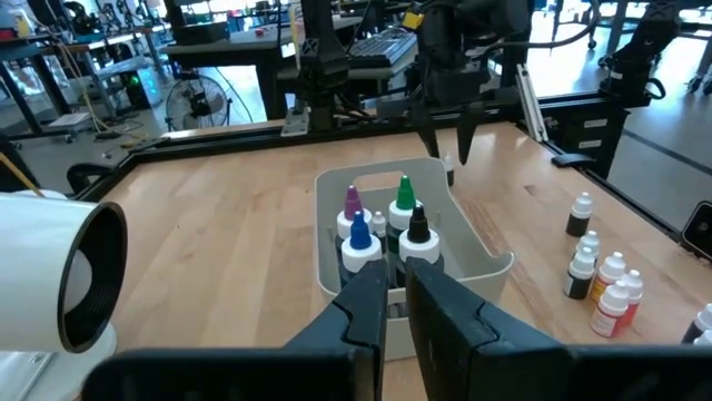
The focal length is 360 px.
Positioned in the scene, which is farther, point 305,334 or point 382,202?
point 382,202

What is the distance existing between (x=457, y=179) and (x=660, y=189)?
1913 mm

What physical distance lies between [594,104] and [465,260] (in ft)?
1.816

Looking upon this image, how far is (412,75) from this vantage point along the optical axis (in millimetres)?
739

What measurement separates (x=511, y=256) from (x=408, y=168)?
177mm

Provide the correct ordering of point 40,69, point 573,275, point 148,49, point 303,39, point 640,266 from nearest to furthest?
point 573,275 → point 640,266 → point 303,39 → point 40,69 → point 148,49

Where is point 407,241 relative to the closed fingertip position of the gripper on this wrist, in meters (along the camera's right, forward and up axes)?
(0.024, 0.140, -0.006)

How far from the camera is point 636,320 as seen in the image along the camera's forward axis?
28.9cm

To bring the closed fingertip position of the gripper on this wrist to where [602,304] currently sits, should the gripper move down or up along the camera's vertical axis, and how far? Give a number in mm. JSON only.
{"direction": "down", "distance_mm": 57}

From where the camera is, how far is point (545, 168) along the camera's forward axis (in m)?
0.521

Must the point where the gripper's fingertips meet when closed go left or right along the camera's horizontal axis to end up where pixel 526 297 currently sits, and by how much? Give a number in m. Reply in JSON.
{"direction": "right", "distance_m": 0.140}

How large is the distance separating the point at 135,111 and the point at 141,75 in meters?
0.397

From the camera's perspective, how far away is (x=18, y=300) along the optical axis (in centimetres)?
21.1

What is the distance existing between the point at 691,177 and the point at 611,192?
6.684 ft

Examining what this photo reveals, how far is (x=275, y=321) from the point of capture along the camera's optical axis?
32.4 centimetres

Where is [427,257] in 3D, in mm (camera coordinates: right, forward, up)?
(47, 246, -36)

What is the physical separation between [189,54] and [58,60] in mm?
3473

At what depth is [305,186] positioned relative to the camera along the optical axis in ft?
1.781

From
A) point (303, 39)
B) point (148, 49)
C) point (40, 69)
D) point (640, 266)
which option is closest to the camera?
point (640, 266)

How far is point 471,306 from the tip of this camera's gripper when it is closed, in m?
0.040

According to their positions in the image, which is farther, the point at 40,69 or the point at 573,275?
the point at 40,69

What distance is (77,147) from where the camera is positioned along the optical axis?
10.559ft

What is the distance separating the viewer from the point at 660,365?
34mm

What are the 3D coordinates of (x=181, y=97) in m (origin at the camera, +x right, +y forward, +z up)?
(-1.547, 3.132, 0.933)

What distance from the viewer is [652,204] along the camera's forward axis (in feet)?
5.615

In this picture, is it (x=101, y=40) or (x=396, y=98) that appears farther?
(x=101, y=40)

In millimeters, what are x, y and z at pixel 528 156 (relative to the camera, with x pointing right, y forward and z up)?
(266, 563, 75)
